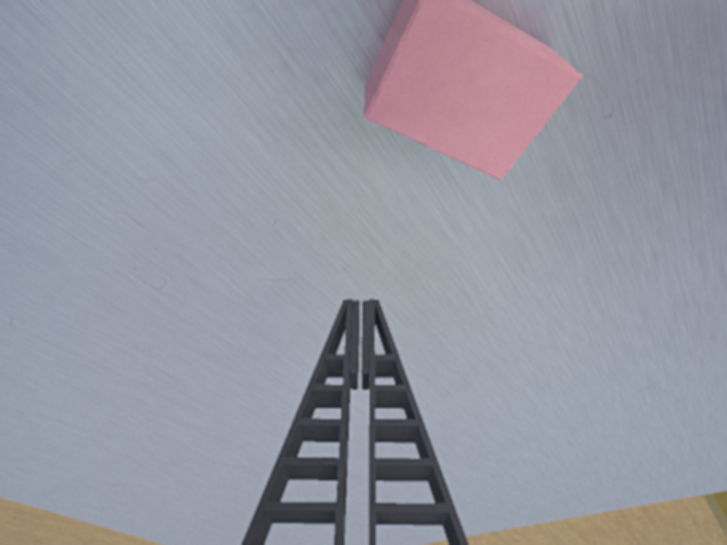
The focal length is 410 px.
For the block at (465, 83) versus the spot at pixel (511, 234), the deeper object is the spot at pixel (511, 234).
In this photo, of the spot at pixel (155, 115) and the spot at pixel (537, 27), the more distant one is the spot at pixel (155, 115).
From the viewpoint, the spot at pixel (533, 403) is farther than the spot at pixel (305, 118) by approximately 17cm.
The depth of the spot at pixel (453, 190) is 21cm.
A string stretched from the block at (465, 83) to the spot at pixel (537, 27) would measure 5cm.
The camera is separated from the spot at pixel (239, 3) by 15cm.
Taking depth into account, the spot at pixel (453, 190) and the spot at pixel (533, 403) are 23cm apart.
